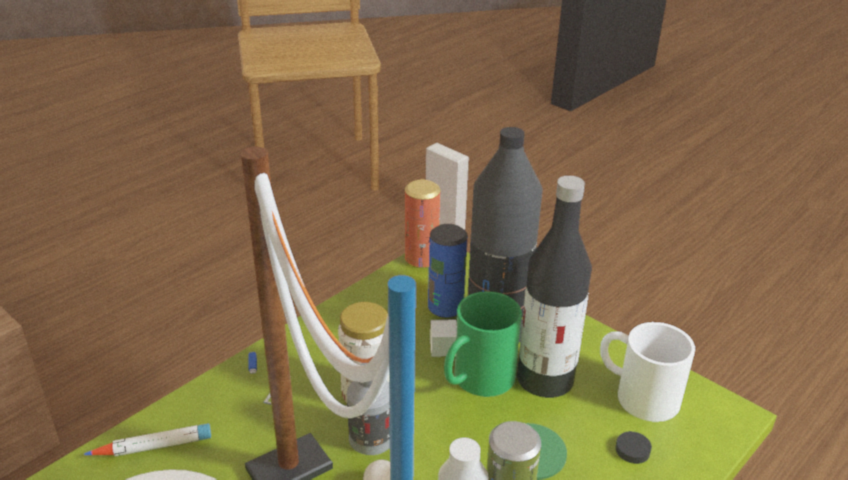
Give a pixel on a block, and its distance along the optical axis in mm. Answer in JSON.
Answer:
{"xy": [442, 336], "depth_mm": 1140}

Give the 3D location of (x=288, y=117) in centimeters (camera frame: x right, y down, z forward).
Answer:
(-54.7, -49.4, 341.6)

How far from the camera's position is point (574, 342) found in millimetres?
1054

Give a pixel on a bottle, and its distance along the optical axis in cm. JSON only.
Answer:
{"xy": [555, 300], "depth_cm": 100.6}

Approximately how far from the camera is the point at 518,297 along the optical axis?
1.13 meters

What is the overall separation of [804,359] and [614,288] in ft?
1.79

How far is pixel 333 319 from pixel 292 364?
10.6 cm

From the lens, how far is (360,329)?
1.00 m

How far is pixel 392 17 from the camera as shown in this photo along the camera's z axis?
4390mm

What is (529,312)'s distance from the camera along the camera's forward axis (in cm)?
104.2

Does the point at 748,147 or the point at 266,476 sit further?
the point at 748,147

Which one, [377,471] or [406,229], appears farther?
[406,229]

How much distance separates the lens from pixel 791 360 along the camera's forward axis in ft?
7.42

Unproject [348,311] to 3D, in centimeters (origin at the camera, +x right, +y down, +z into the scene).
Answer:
(-9.2, 8.7, 102.8)

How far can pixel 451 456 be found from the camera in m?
0.85

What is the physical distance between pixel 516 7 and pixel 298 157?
1.93m

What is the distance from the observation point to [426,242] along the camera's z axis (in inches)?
50.99

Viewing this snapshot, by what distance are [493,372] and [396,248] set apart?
1609 millimetres

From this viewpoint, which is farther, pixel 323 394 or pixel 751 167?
pixel 751 167
